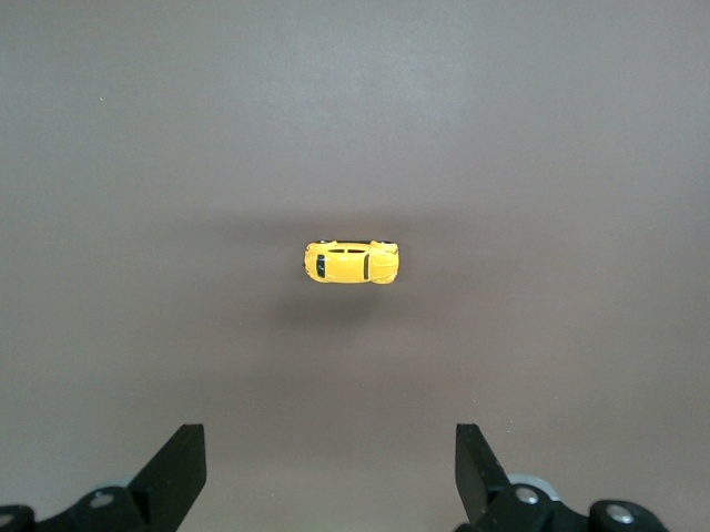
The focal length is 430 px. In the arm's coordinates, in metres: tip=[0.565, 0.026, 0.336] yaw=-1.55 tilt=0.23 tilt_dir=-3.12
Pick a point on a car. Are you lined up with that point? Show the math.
Car: pixel (331, 261)
Spot straight below the gripper: (348, 231)
Offset right in the image ≈ -0.018 m
Offset up in the image ≈ -0.024 m
Image right, in the arm's axes = (cos(yaw), sin(yaw)) = (cos(-1.55), sin(-1.55)) = (0.021, -1.000)
Image up, in the arm's axes = (-sin(yaw), cos(yaw)) = (1.000, 0.021)
Move = offset right × image right + offset up × image up = -0.018 × (0.021, -1.000) + (-0.024) × (1.000, 0.021) = (-0.024, 0.017) m
New position = tip + move = (0.565, 0.026) + (-0.024, 0.017) = (0.541, 0.043) m
Distance to move = √((-0.024)² + 0.017²) = 0.029 m
Lined up (within 0.02 m)? 0.029 ≥ 0.02, so no
